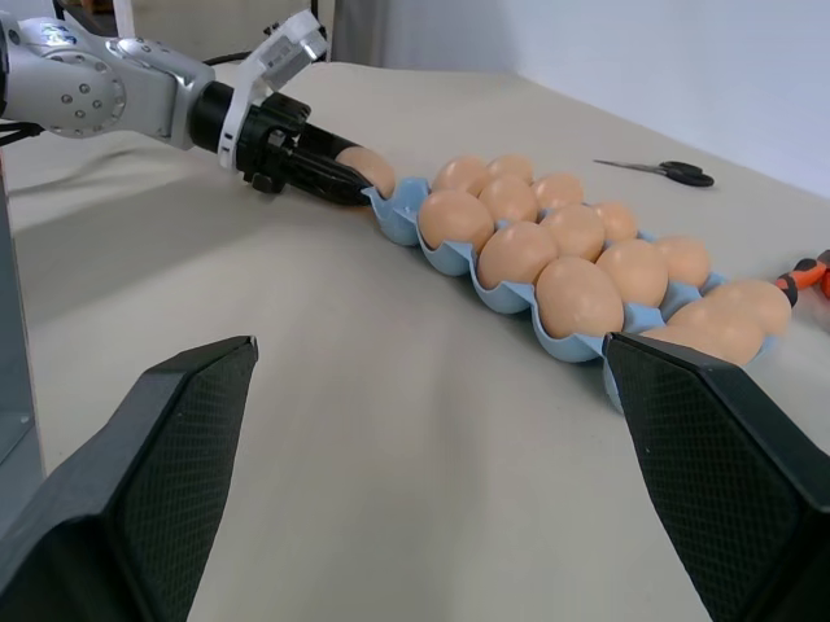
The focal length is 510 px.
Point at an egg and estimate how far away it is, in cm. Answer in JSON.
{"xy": [577, 297], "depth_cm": 26.8}
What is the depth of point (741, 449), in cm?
6.4
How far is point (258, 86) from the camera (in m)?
0.341
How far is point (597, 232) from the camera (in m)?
0.319
